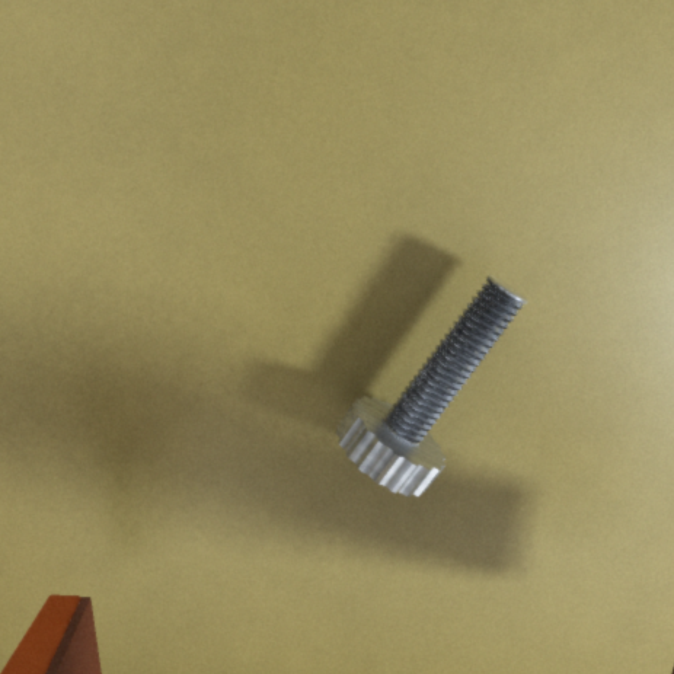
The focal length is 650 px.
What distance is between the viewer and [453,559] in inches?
4.05

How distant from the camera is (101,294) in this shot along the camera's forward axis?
85mm

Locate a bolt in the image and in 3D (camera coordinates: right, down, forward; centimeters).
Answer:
[405, 425], at (0.9, 1.1, 8.2)

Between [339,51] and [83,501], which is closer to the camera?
[339,51]

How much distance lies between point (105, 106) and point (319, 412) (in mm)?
48

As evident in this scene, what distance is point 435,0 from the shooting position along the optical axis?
73 mm

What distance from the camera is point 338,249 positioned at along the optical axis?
0.274ft

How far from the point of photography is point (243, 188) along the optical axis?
0.263 feet

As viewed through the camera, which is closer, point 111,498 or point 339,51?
point 339,51

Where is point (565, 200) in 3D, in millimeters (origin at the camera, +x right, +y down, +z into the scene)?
(29, -17, 82)

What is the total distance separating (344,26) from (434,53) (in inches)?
0.42

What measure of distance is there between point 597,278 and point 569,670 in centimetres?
7.1

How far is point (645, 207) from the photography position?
0.272 feet

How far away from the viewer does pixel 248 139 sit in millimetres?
78

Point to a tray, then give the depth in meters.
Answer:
(299, 261), 0.084 meters

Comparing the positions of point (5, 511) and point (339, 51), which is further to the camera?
point (5, 511)

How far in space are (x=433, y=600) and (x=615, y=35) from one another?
0.278 feet

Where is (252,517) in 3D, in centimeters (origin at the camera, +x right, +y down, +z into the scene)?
(-1.3, 2.7, 9.9)

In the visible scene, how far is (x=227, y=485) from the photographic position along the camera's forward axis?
0.10 meters
